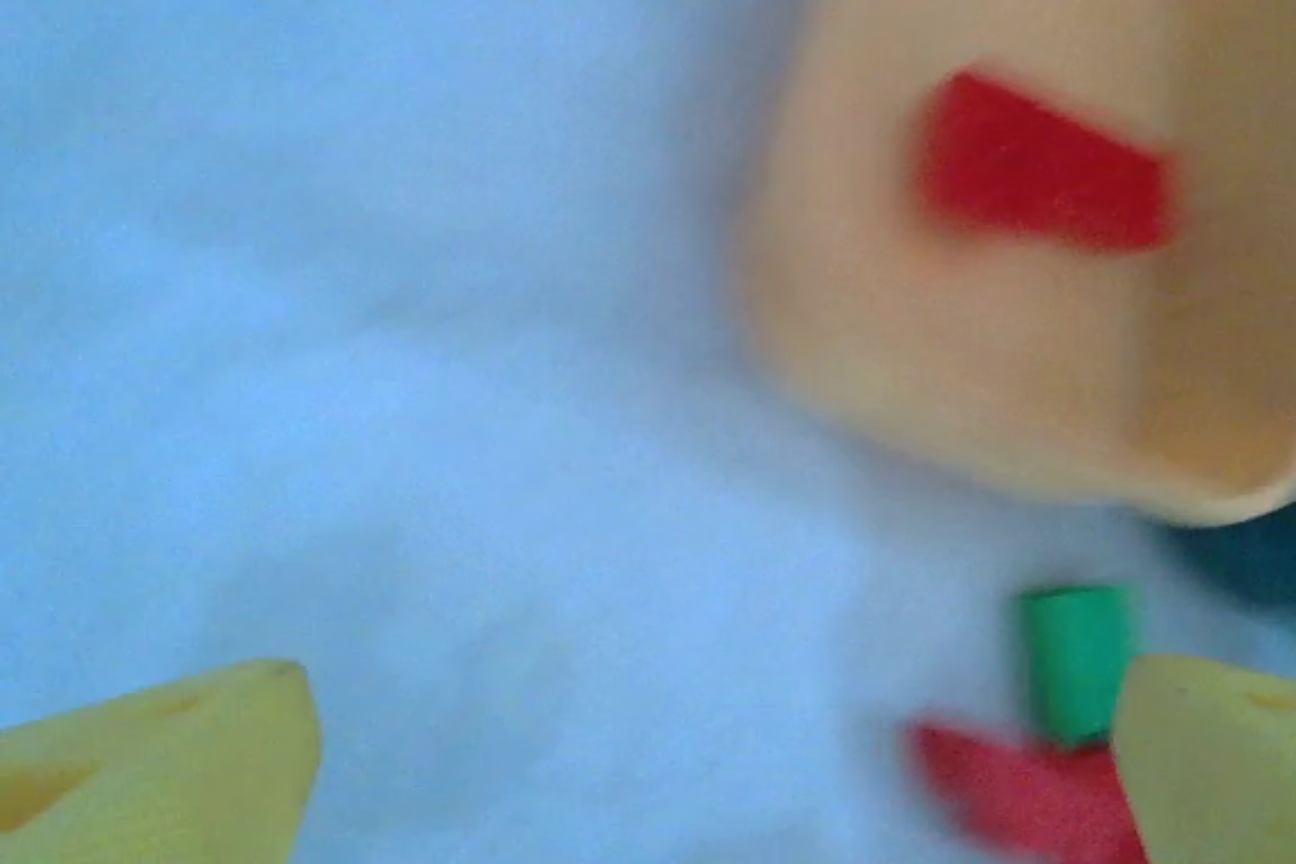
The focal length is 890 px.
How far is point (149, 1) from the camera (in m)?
0.20
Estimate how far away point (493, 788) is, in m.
0.20
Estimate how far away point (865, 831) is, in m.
0.23
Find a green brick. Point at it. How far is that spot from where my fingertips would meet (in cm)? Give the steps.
Where the fingertips would meet: at (714, 706), depth ≈ 9.3 cm
Green brick: at (1074, 655), depth ≈ 24.6 cm
Ahead = object depth - fingertip depth = 24.6 - 9.3 = 15.3 cm
Right of the fingertips ≈ 10.2 cm
Down from the fingertips ≈ 4.4 cm
Total distance = √(ahead² + right² + down²) = √(15.3² + 10.2² + 4.4²) = 18.9 cm
